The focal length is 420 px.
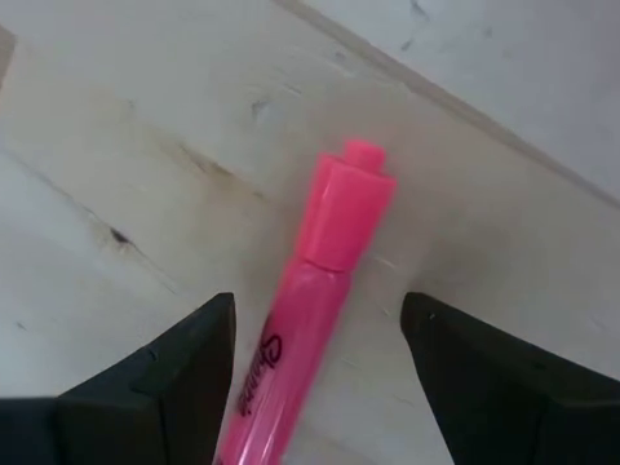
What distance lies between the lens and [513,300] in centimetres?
10.6

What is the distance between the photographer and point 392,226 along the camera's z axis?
10.5cm

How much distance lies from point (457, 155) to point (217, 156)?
0.192ft

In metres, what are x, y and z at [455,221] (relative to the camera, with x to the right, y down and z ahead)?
(0.035, -0.003, 0.103)

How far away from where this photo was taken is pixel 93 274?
119 millimetres

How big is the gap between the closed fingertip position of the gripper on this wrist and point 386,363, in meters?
0.024

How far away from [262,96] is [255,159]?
15 mm

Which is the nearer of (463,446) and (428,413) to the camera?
(463,446)

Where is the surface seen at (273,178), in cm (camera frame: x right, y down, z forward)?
(-0.9, -1.4, 10.6)

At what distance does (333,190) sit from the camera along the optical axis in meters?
0.090

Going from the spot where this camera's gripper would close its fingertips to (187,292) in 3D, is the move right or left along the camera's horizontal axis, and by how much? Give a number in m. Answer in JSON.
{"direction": "left", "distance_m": 0.038}

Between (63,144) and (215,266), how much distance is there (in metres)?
0.054

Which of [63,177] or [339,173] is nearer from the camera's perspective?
[339,173]

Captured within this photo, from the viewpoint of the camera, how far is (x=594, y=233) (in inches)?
3.94

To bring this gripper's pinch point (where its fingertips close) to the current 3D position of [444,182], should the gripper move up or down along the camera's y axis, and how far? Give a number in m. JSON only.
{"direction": "up", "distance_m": 0.031}

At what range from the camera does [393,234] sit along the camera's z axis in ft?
0.346

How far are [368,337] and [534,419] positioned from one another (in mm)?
53

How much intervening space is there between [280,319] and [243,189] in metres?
0.035

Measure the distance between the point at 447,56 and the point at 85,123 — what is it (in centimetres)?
9.2

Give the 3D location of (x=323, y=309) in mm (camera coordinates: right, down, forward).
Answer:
(3, 18, 96)

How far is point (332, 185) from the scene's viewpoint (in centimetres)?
9.0

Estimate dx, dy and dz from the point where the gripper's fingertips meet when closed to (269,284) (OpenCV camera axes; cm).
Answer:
(-1.4, -0.5, 0.3)

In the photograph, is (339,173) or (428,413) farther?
(428,413)

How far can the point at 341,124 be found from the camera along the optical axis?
101 mm

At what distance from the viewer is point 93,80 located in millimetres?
105
